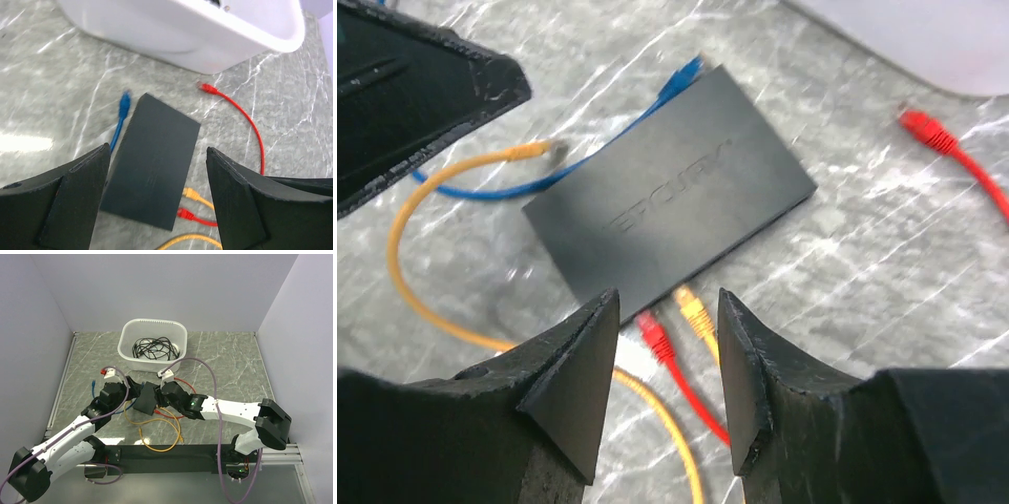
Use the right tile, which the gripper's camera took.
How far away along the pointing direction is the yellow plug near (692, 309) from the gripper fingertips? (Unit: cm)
Approximately 5 cm.

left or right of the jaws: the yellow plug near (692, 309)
Right, that's it.

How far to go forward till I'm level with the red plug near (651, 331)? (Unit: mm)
43 mm forward.

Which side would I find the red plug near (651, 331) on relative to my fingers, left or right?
Left.

